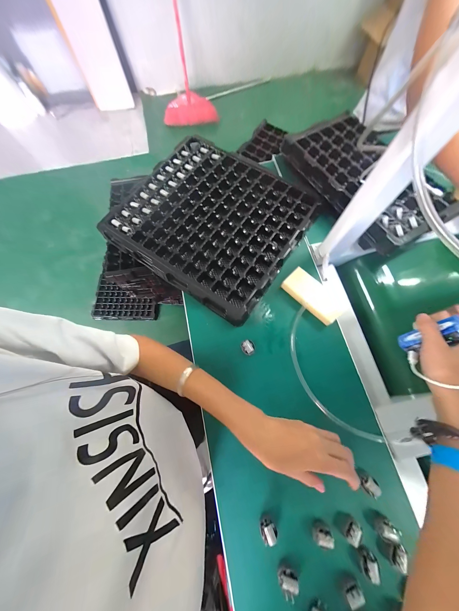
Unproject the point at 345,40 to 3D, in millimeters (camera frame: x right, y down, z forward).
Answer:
(820, -1872, 1448)

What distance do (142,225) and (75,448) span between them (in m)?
0.419

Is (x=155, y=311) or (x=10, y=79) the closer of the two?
(x=155, y=311)

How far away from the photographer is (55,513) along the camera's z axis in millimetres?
160

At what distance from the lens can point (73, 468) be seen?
191 millimetres

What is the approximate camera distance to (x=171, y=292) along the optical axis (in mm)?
680

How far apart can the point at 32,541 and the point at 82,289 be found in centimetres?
152.0

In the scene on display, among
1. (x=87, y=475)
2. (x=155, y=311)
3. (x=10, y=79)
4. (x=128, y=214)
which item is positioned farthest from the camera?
(x=10, y=79)

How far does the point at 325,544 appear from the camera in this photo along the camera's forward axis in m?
0.292

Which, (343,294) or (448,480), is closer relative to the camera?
(448,480)

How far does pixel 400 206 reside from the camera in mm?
407

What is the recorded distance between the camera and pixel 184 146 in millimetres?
525

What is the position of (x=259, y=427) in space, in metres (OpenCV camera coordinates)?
(0.040, 0.164, 0.277)

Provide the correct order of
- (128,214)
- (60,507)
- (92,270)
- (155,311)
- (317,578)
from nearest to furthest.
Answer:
(60,507)
(317,578)
(128,214)
(155,311)
(92,270)

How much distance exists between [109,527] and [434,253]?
0.834 metres

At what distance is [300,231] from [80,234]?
1.479 metres

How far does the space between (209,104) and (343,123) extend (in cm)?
186.5

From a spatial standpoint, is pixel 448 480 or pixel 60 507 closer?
pixel 60 507

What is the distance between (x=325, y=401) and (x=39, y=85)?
2.764m

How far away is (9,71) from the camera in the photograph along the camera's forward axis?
5.165 feet

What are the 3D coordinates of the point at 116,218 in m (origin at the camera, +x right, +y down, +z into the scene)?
(-0.256, -0.199, 0.466)

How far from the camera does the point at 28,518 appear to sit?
0.485 ft

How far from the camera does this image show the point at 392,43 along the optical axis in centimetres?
56.1
